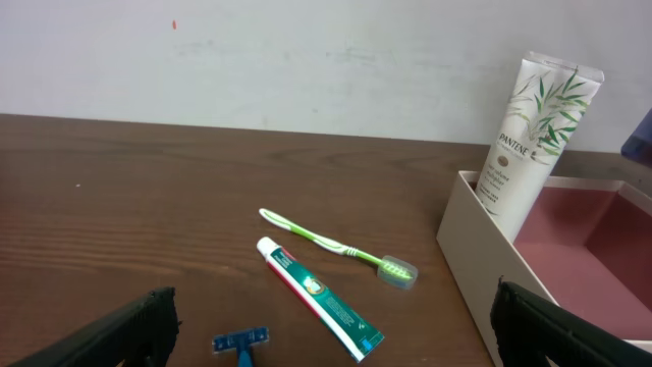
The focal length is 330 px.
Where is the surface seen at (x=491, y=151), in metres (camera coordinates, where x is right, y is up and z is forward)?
(0.148, 0.029, 0.296)

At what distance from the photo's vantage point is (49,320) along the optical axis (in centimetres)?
26.0

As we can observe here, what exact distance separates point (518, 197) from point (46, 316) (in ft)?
1.318

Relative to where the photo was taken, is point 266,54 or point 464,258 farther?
point 266,54

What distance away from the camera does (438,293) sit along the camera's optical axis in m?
0.321

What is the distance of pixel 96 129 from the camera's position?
1.808 ft

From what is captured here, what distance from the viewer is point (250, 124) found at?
23.75 inches

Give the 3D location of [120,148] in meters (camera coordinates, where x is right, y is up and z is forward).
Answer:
(-0.318, 0.055, 0.505)

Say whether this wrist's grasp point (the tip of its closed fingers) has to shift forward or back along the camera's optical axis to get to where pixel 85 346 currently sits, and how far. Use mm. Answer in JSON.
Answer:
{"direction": "back", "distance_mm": 33}

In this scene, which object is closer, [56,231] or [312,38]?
[56,231]

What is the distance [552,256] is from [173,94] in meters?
0.605

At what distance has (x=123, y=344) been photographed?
0.072m

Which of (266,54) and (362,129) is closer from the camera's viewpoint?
(266,54)

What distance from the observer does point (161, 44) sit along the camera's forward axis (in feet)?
1.710

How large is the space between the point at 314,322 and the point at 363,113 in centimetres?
40.9

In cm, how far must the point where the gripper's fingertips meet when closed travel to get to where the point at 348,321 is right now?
19.7

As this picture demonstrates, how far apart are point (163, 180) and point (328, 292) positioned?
283mm

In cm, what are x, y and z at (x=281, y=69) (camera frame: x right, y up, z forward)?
(-7.6, 19.0, 55.1)

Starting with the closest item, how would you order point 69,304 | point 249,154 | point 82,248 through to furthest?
point 69,304
point 82,248
point 249,154

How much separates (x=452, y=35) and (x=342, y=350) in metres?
0.499

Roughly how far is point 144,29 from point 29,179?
0.886 feet

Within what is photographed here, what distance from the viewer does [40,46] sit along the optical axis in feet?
1.694

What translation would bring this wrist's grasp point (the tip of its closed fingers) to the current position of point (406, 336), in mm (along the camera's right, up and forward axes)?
(68, -95, 181)

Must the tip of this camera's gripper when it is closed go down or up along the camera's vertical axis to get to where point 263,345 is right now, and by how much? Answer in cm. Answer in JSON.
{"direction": "down", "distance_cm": 9.3}

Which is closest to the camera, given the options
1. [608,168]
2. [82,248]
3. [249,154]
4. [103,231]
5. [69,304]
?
[69,304]

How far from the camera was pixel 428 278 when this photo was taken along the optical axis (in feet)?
1.099

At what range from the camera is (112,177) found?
43.7cm
